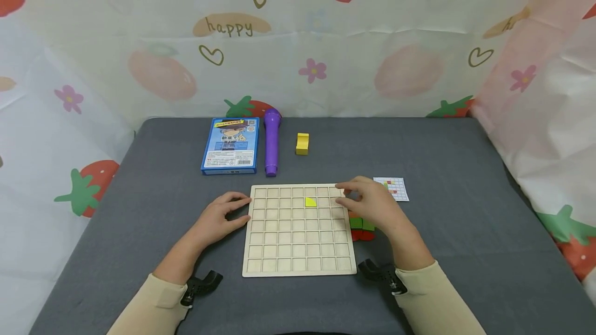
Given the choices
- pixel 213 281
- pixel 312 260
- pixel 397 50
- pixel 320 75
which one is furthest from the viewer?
pixel 320 75

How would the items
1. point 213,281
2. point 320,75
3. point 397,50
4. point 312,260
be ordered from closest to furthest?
point 213,281, point 312,260, point 397,50, point 320,75

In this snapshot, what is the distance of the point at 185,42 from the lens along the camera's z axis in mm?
520

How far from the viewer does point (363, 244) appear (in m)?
0.50

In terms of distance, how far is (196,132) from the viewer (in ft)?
2.35

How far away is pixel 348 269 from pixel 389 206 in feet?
0.56

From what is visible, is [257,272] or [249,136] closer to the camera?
[257,272]

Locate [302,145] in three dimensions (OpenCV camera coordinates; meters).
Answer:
(0.003, -0.066, 0.641)

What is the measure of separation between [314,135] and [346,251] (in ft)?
1.17

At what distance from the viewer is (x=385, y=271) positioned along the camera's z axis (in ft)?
1.33

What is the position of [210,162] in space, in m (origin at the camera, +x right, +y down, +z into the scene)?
(-0.223, -0.012, 0.589)

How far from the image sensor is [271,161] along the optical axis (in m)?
0.60

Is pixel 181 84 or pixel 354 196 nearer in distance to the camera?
pixel 354 196

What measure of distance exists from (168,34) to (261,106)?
27.9 cm

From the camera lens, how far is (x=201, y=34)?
504mm

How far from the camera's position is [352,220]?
0.53m

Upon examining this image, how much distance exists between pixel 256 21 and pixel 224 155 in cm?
33.2

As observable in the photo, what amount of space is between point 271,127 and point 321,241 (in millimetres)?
358

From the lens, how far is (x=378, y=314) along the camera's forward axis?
1.397 ft

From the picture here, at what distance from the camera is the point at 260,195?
56.7cm

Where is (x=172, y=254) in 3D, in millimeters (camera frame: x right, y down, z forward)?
(-229, 173, 428)

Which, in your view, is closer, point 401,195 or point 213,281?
point 213,281

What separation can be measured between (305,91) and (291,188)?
297 millimetres
